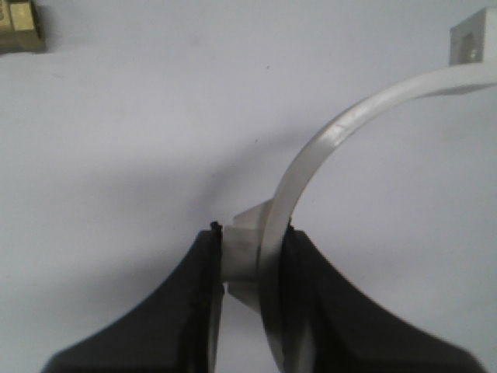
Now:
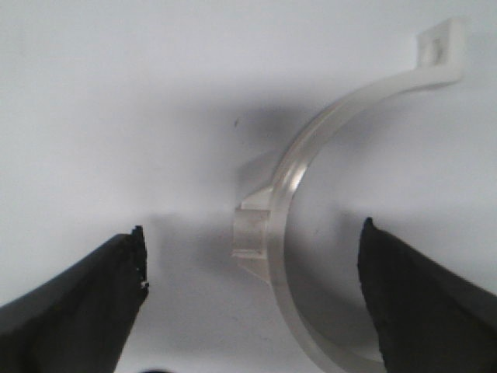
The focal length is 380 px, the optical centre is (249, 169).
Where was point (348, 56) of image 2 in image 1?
[308, 91]
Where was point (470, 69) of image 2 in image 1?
[377, 90]
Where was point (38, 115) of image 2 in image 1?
[128, 151]
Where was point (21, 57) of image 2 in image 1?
[113, 116]
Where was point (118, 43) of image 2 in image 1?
[173, 100]
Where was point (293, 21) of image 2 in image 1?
[274, 75]
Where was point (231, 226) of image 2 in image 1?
[257, 204]
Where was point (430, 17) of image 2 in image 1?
[349, 64]
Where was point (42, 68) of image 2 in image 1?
[127, 121]
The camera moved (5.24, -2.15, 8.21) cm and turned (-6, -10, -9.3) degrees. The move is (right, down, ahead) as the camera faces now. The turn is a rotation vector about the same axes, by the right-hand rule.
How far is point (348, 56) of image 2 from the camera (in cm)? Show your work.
Same point in image 1: (308, 91)
Lens distortion: small
With the camera's turn undone = (308, 91) rotated by (6, 10, 9.3) degrees = (397, 61)
Parallax in x = 397 − 348 = 49 px
Pixels from centre = 397 − 249 = 148 px
Depth = (focal length × move right − pixels from centre × move ahead) / parallax = (380 × 5.24 − 148 × 8.21) / 49 = (1991.2 − 1215.08) / 49 = 776.12 / 49 = 15.8 cm
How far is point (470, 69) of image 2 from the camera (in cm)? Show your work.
Same point in image 1: (377, 90)
Lens distortion: small
With the camera's turn undone = (377, 90) rotated by (6, 10, 9.3) degrees = (477, 69)
Parallax in x = 477 − 470 = 7 px, too small to triangulate
Depth ≈ 15.5 cm
